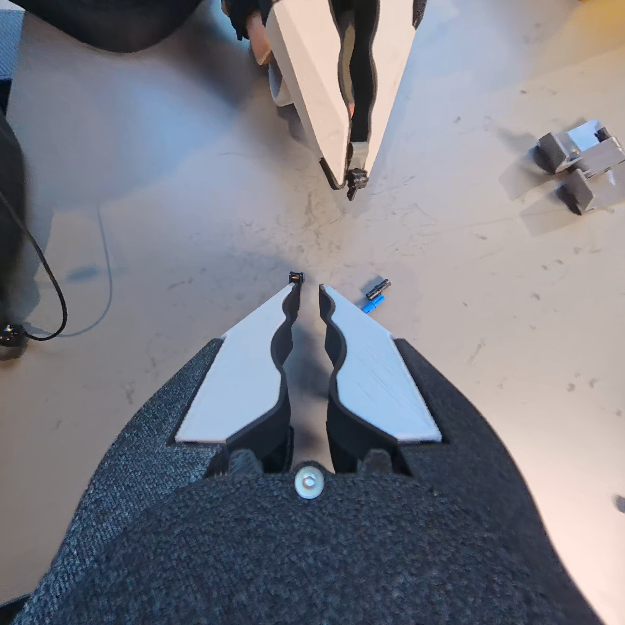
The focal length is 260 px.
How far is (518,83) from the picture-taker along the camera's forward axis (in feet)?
0.60

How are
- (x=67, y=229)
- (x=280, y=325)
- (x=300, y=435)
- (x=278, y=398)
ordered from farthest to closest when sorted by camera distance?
(x=67, y=229) → (x=300, y=435) → (x=280, y=325) → (x=278, y=398)

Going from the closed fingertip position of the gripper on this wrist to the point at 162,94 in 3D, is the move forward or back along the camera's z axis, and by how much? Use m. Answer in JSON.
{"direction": "forward", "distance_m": 0.034}

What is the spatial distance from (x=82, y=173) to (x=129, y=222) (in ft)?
0.17

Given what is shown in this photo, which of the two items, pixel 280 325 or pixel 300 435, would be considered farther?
pixel 300 435

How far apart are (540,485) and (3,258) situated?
1.121ft

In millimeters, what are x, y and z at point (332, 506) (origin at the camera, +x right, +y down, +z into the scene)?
(4, 36, 48)

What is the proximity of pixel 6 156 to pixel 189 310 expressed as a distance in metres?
0.16

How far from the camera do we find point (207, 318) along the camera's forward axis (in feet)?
0.53

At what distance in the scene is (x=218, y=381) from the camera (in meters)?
0.08

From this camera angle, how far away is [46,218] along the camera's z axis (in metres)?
0.17

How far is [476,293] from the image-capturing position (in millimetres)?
160

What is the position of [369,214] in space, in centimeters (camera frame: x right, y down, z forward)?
(3.7, -6.4, 17.0)

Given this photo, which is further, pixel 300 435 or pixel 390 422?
pixel 300 435

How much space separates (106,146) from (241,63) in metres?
0.11

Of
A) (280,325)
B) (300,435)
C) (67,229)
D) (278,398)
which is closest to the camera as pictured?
(278,398)

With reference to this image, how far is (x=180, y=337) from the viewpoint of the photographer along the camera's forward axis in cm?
15.9

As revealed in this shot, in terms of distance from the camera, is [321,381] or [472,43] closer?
[321,381]

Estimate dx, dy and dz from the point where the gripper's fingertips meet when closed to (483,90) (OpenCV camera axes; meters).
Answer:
(0.119, -0.140, 0.030)

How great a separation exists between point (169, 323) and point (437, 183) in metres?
0.19

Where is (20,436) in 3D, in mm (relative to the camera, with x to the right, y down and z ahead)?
(-168, 71, 151)

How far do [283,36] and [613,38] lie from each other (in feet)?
0.85

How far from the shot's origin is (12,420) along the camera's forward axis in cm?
15.3

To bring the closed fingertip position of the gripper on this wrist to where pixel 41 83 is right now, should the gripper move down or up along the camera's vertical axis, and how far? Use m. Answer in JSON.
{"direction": "up", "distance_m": 0.152}

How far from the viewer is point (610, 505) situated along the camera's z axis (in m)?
0.14

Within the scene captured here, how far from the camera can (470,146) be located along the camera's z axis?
6.92 inches

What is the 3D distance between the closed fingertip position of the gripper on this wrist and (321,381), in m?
0.06
